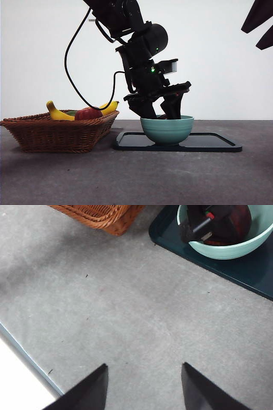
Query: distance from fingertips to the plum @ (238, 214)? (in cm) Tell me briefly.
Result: Close to 23.0 cm.
